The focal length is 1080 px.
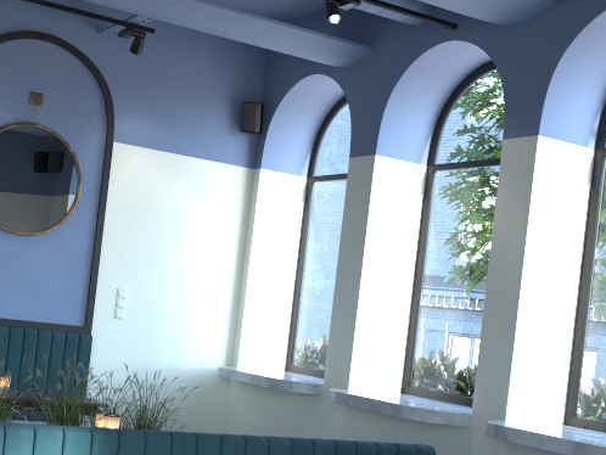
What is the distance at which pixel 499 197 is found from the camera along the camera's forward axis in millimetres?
6626

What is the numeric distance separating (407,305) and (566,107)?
2.05 m

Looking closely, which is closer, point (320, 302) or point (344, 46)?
point (344, 46)

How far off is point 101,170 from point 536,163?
3587mm

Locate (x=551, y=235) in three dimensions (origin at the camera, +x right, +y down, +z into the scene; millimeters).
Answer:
(1474, 51, 6495)

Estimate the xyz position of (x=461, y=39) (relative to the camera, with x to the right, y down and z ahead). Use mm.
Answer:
(1024, -1210, 7154)

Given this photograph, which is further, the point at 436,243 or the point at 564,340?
the point at 436,243

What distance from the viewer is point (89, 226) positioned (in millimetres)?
8405

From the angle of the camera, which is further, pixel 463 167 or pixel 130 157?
pixel 130 157

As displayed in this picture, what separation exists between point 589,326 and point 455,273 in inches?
51.0

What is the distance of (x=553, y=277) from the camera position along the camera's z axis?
6.50 meters

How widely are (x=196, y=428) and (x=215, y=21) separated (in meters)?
3.41

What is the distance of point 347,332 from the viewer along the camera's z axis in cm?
773

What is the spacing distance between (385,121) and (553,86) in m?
1.60

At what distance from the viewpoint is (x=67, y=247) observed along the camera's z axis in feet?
27.3

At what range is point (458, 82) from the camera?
309 inches

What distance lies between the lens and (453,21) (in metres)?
7.26

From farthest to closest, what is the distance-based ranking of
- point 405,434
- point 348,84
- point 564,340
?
1. point 348,84
2. point 405,434
3. point 564,340

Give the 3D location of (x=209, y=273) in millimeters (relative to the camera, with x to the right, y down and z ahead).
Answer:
(-777, 381, 8974)

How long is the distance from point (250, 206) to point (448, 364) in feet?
8.16

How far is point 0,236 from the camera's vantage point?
802 cm

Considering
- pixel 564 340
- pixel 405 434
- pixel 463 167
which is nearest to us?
pixel 564 340

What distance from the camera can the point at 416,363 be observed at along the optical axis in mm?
7817
